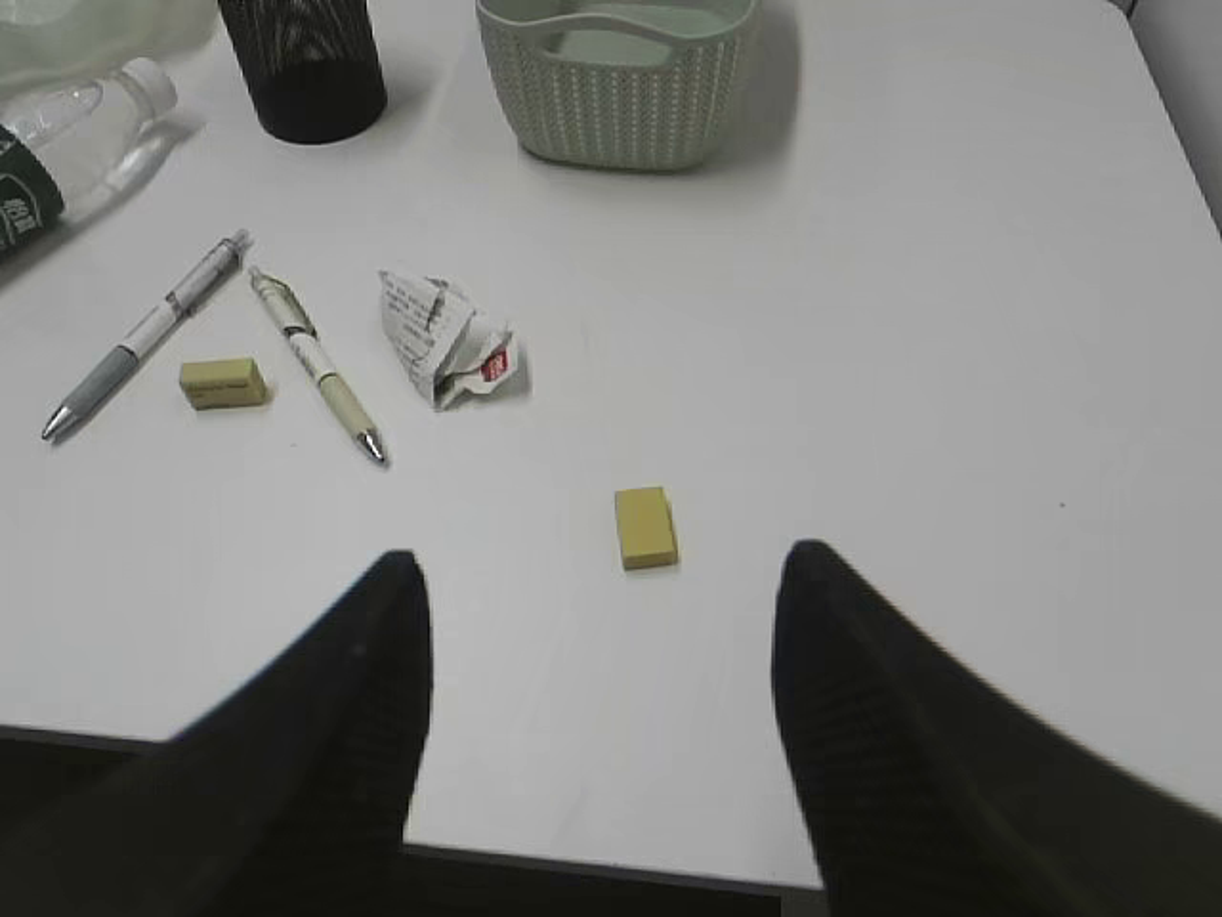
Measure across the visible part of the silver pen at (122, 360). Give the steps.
Real span ≈ 14.6 cm
Edge pixels: (44, 439), (249, 234)
Span in the image = √((249 - 44)² + (439 - 234)²) = 290 px
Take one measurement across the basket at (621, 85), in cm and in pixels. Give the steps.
Real span ≈ 13.1 cm
Edge pixels: (495, 85), (741, 85)
Span in the image = 741 - 495 = 246 px
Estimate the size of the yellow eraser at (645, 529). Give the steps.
Real span ≈ 3.2 cm
Edge pixels: (640, 490), (651, 566)
Span in the image = √((651 - 640)² + (566 - 490)²) = 77 px
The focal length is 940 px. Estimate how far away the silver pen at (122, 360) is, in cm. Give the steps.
Depth = focal length × real span / span in the image = 940 × 14.6 / 290 = 47.3 cm
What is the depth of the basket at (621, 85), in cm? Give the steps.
Depth = focal length × real span / span in the image = 940 × 13.1 / 246 = 50.1 cm
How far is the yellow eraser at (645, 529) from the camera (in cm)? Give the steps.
Depth = focal length × real span / span in the image = 940 × 3.2 / 77 = 39.1 cm
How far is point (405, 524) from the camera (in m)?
0.39
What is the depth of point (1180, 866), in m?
0.06
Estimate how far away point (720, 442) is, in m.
0.41
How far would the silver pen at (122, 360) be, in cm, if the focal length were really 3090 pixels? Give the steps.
Depth = focal length × real span / span in the image = 3090 × 14.6 / 290 = 155.6 cm
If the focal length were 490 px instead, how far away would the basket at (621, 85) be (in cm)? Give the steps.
Depth = focal length × real span / span in the image = 490 × 13.1 / 246 = 26.1 cm
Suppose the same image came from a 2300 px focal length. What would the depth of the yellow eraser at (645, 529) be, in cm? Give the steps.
Depth = focal length × real span / span in the image = 2300 × 3.2 / 77 = 95.6 cm
